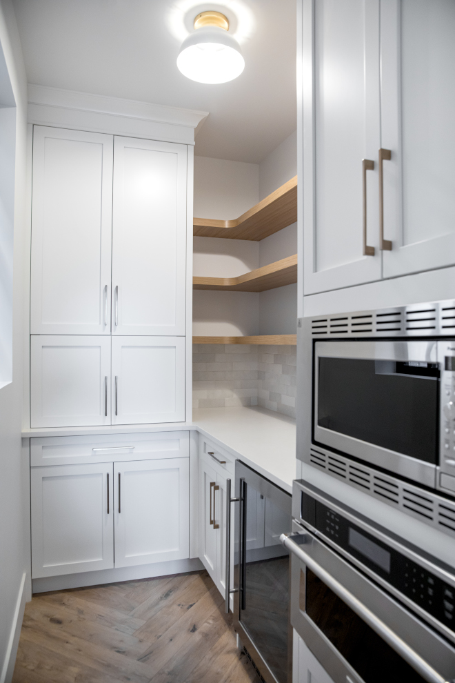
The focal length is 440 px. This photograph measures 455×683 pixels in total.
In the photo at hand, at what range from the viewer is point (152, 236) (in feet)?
8.19

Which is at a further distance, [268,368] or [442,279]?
[268,368]

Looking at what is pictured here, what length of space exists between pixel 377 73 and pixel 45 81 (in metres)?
1.94

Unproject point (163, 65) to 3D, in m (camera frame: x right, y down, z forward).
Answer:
(-0.30, -1.28, 2.05)

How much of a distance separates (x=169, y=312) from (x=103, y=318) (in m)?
0.37

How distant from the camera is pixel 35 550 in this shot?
225 centimetres

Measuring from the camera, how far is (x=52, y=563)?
2279 millimetres

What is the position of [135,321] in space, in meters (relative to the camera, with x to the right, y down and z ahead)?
(-0.52, -0.11, 2.46)

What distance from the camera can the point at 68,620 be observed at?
81.7 inches

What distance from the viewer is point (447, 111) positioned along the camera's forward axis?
733 millimetres

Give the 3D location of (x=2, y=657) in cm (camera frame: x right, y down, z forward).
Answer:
(-79, 110, 154)

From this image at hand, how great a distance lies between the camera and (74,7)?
1.70m

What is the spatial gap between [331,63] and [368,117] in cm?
27

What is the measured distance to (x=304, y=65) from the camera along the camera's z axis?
1.22 m

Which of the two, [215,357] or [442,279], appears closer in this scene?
[442,279]

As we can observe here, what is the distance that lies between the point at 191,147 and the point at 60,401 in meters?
1.63

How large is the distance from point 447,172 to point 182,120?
2106mm

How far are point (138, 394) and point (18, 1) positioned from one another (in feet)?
5.91

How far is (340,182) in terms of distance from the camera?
1056mm

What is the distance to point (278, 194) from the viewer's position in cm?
217

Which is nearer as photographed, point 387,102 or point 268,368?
point 387,102

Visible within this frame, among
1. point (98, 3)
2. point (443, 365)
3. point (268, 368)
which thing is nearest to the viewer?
point (443, 365)

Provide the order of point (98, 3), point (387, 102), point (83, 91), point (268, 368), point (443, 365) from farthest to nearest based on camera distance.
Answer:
point (268, 368), point (83, 91), point (98, 3), point (387, 102), point (443, 365)
